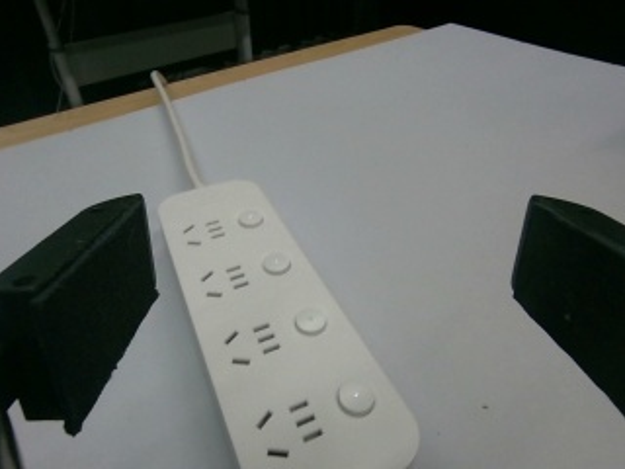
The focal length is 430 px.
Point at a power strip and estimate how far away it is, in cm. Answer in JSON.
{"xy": [317, 415], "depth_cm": 16.5}
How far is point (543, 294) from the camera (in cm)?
8.8
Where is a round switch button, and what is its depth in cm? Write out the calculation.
Location: (354, 395)
Edges: (338, 399), (374, 399)
Span in the image = 374 - 338 = 36 px
Physical span ~ 1.4 cm
Depth = focal length * physical span / span in the image = 430 * 1.4 / 36 = 16.7 cm
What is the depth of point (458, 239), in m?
0.290
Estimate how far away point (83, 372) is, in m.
0.072
